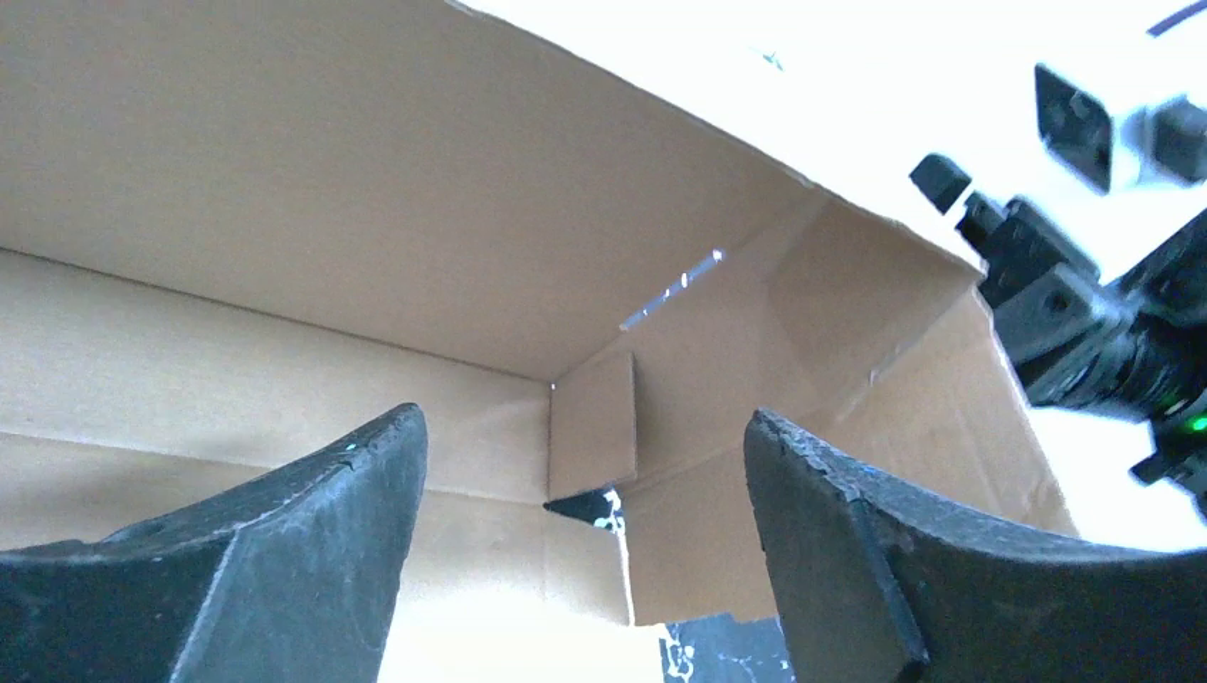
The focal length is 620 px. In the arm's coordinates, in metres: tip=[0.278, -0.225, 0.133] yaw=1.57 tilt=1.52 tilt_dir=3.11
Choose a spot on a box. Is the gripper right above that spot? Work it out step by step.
Box: pixel (357, 209)
Where the gripper would land: (400, 550)
Error right in the image ≈ -0.060 m
Error up in the image ≈ 0.073 m
Image right, in the arm's axes = (cos(yaw), sin(yaw)) = (cos(1.57), sin(1.57)) = (0.001, 1.000)
Image up, in the arm's axes = (-sin(yaw), cos(yaw)) = (-1.000, 0.001)
Move = error right * image right + error up * image up = -0.060 * (0.001, 1.000) + 0.073 * (-1.000, 0.001) = (-0.073, -0.060) m
New position = tip + move = (0.278, -0.225) + (-0.073, -0.060) = (0.205, -0.285) m
Length of the move = sqrt((-0.073)^2 + (-0.060)^2) = 0.094 m
Lined up (within 0.02 m)? 0.094 >= 0.02, so no
